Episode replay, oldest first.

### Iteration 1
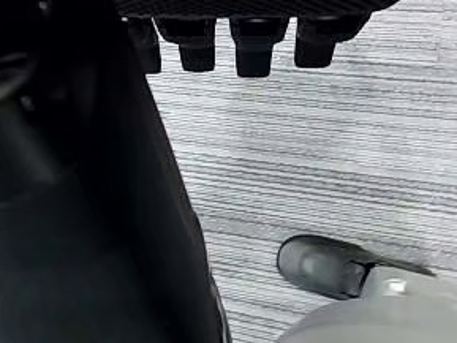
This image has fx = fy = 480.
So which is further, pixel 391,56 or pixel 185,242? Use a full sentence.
When pixel 391,56 and pixel 185,242 are compared by camera distance, the farther is pixel 391,56.
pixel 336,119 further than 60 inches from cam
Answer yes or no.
no
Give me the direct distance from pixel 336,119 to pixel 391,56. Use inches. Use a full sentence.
Pixel 391,56 lies at a distance from pixel 336,119 of about 4.0 inches.
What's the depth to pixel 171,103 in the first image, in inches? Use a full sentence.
The camera depth at pixel 171,103 in the first image is 25.2 inches.

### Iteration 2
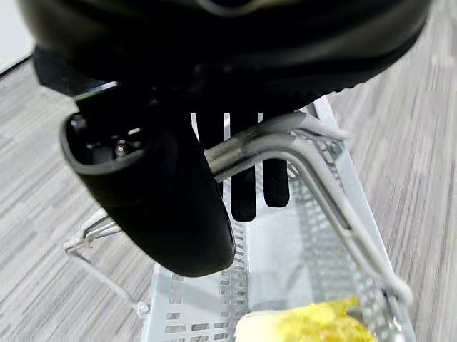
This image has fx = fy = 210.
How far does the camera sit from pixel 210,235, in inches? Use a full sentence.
The camera depth at pixel 210,235 is 2.7 inches.
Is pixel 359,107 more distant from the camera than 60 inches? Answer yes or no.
no
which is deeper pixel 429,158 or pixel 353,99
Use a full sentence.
Given pixel 429,158 and pixel 353,99, the farther one from the lens is pixel 353,99.
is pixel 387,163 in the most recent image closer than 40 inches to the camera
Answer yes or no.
yes
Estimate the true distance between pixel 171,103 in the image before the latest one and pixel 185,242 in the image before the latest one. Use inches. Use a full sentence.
The actual distance between pixel 171,103 in the image before the latest one and pixel 185,242 in the image before the latest one is close to 23.0 inches.
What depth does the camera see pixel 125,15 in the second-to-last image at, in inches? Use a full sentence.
The distance from the camera to pixel 125,15 in the second-to-last image is 3.0 inches.
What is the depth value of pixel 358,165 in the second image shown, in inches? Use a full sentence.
Pixel 358,165 in the second image shown sits 28.8 inches from the camera.
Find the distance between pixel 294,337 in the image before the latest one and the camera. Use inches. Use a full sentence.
Along the camera's viewing axis, pixel 294,337 in the image before the latest one is 5.6 inches out.
